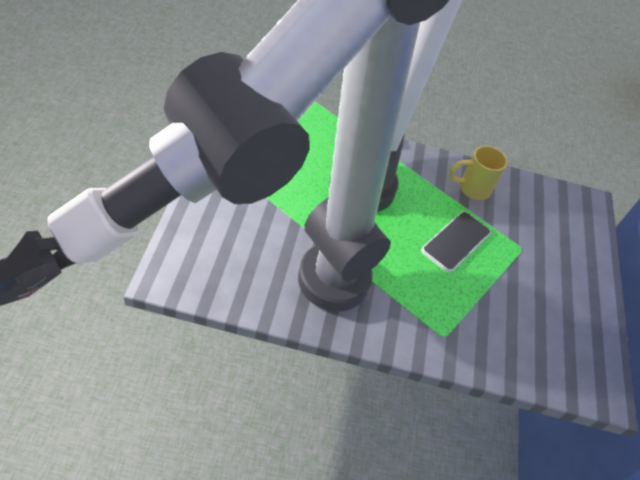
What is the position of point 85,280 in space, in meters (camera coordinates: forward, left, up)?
(1.775, 0.646, -0.112)

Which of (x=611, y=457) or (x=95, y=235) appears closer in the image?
(x=95, y=235)

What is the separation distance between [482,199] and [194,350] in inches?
33.90

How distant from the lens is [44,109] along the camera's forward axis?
2140 millimetres

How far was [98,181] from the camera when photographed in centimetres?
199.1

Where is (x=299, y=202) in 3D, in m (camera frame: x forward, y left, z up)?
(1.200, 0.038, 0.070)

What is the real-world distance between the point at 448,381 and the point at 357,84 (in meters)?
0.532

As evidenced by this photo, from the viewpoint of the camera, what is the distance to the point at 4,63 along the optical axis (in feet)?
7.360

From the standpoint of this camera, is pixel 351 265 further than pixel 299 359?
No

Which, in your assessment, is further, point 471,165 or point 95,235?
point 471,165

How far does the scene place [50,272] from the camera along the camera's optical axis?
0.640m

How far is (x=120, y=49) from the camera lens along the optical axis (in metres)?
2.380

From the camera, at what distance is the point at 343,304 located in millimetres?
1048

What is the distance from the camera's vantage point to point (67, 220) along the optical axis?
23.14 inches

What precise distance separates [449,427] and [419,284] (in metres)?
0.704

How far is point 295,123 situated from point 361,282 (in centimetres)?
55.4

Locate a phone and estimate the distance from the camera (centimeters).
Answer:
(456, 241), 118.9 centimeters

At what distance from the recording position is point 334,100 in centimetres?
238.9
